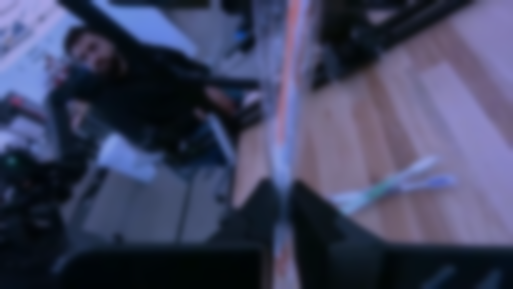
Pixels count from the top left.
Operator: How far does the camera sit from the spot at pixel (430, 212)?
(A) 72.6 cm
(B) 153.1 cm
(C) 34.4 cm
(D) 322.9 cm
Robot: (C)
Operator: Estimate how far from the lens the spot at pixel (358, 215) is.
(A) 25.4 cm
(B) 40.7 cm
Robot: (B)
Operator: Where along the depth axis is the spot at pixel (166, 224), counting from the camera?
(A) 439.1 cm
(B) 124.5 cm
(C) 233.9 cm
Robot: (C)
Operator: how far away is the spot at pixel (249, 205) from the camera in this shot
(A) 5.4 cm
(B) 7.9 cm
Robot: (B)
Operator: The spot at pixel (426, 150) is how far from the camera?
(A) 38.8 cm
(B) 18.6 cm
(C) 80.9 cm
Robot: (A)
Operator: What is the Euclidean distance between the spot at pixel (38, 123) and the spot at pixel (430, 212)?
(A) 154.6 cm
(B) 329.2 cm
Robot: (B)
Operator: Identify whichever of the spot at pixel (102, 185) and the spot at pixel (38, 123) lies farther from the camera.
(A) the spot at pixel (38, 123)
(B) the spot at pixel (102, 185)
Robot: (B)
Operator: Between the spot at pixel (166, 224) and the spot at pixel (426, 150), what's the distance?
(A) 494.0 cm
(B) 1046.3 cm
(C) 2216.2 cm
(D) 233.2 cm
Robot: (D)
